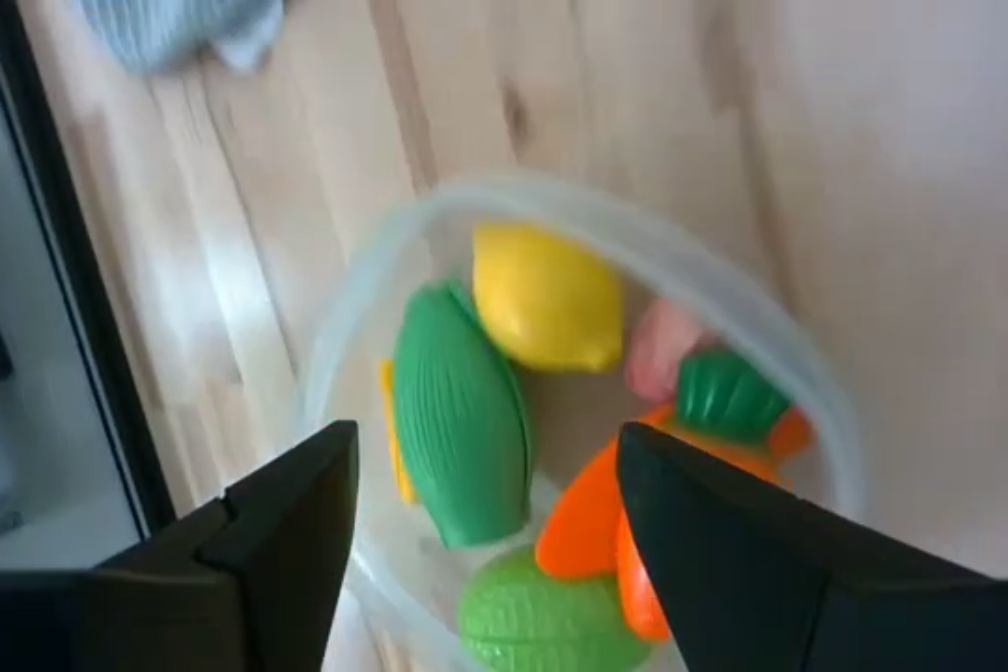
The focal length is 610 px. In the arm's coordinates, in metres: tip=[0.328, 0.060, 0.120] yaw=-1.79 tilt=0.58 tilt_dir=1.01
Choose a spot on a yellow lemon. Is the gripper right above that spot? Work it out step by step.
Yellow lemon: pixel (544, 297)
Going straight down, the gripper lands at: (639, 353)
Gap right in the image ~ -0.027 m
Gap up in the image ~ 0.019 m
Image right, in the arm's axes = (cos(yaw), sin(yaw)) = (cos(-1.79), sin(-1.79)) = (-0.217, -0.976)
Image up, in the arm's axes = (-sin(yaw), cos(yaw)) = (0.976, -0.217)
Move = gap right * image right + gap up * image up = -0.027 * (-0.217, -0.976) + 0.019 * (0.976, -0.217) = (0.024, 0.022) m
Target = tip + move = (0.328, 0.060) + (0.024, 0.022) = (0.352, 0.082) m
Distance to move = sqrt(0.024**2 + 0.022**2) = 0.033 m
Lined up (within 0.02 m)? 0.033 >= 0.02, so no
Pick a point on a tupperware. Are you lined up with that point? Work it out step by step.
Tupperware: pixel (581, 430)
Going straight down, the gripper lands at: (639, 353)
Gap right in the image ~ -0.024 m
Gap up in the image ~ -0.034 m
Image right, in the arm's axes = (cos(yaw), sin(yaw)) = (cos(-1.79), sin(-1.79)) = (-0.217, -0.976)
Image up, in the arm's axes = (-sin(yaw), cos(yaw)) = (0.976, -0.217)
Move = gap right * image right + gap up * image up = -0.024 * (-0.217, -0.976) + (-0.034) * (0.976, -0.217) = (-0.028, 0.031) m
Target = tip + move = (0.328, 0.060) + (-0.028, 0.031) = (0.300, 0.091) m
Distance to move = sqrt((-0.028)**2 + 0.031**2) = 0.042 m
Lined up (within 0.02 m)? 0.042 >= 0.02, so no
